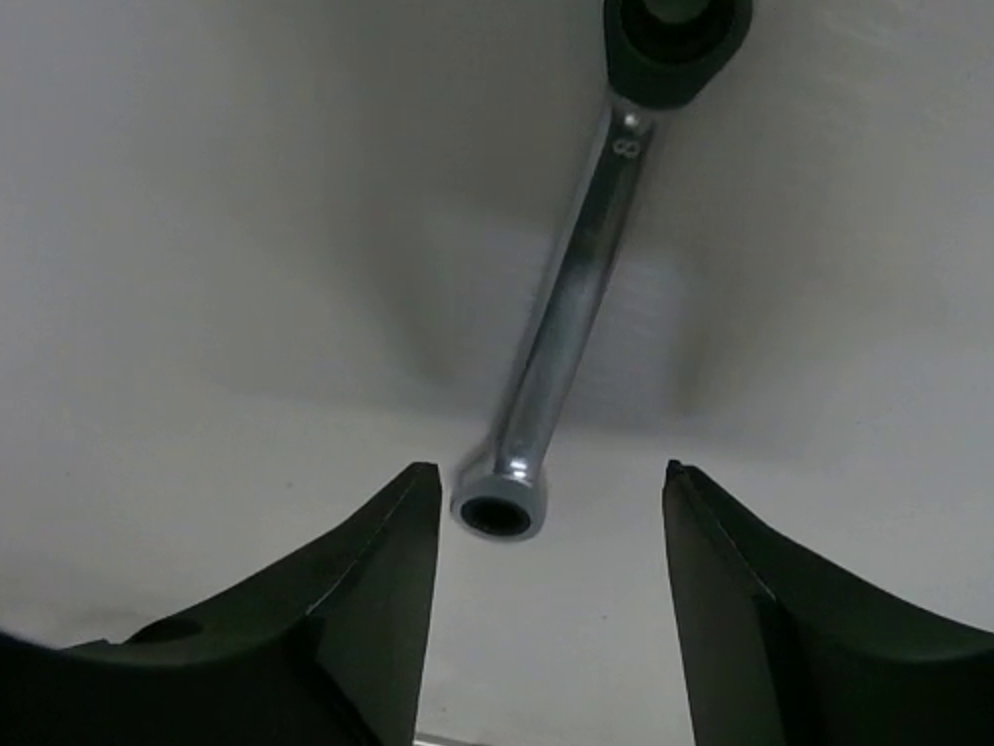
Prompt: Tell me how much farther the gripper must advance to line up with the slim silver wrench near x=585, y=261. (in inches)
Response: I'd say 0.6in.

